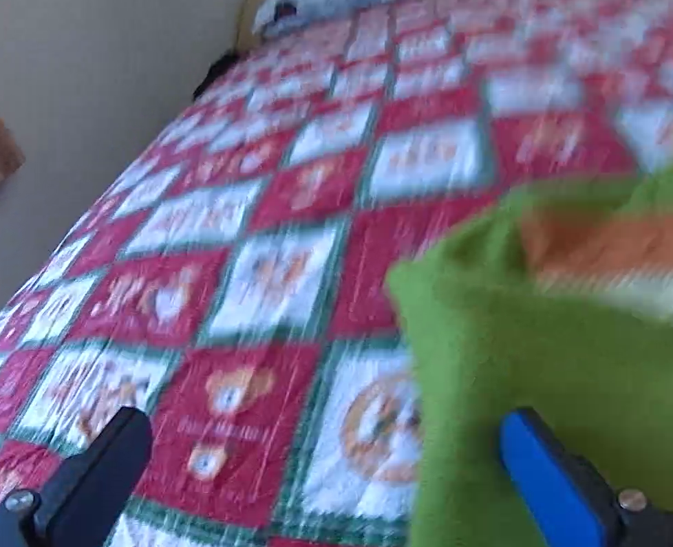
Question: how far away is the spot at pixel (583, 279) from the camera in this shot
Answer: 160 mm.

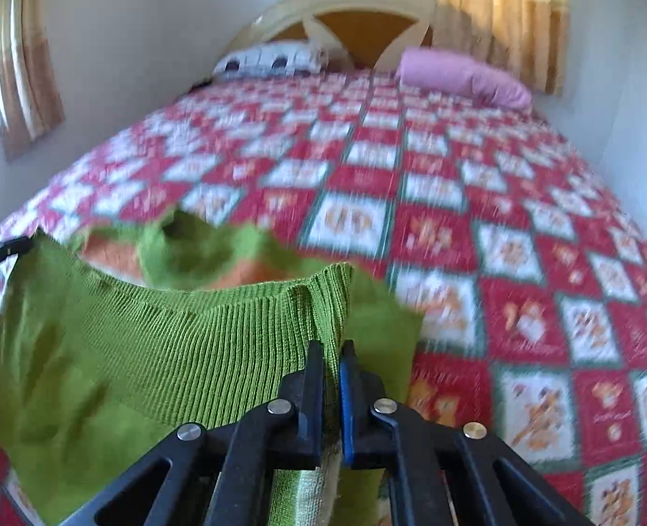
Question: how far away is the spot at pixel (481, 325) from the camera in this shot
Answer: 211 mm.

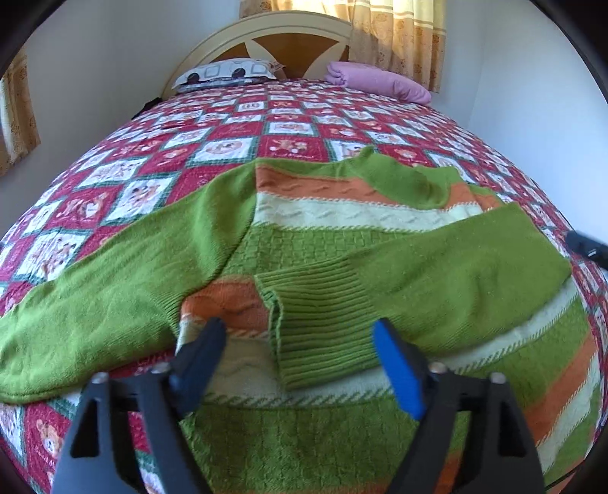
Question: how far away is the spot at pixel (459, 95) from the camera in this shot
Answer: 1244 mm.

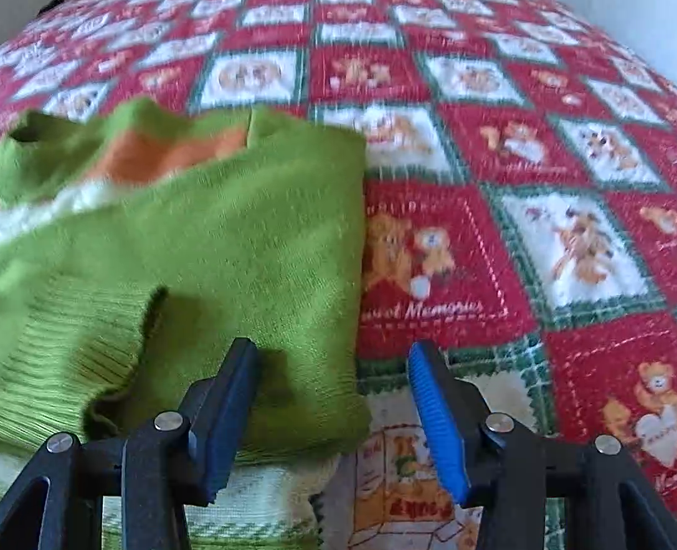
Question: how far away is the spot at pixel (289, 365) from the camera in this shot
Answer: 111 mm.

